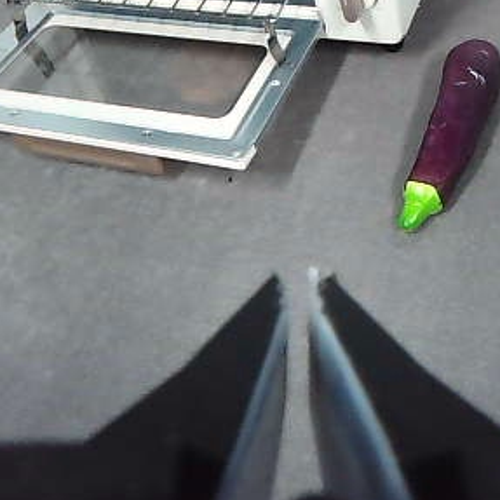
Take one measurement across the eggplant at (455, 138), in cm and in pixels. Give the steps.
True span ~ 3.7 cm
Endpoints: (425, 129), (476, 145)
Span in pixels = sqrt((476 - 425)**2 + (145 - 129)**2) = 53 px
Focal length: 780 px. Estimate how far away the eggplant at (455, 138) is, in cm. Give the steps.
Distance from the camera = focal length * true span / span in pixels = 780 * 3.7 / 53 = 54.5 cm
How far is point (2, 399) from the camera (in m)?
0.492
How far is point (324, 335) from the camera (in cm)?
10.7
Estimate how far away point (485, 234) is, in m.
0.511
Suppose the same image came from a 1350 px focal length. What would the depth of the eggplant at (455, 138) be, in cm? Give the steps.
Distance from the camera = focal length * true span / span in pixels = 1350 * 3.7 / 53 = 94.2 cm
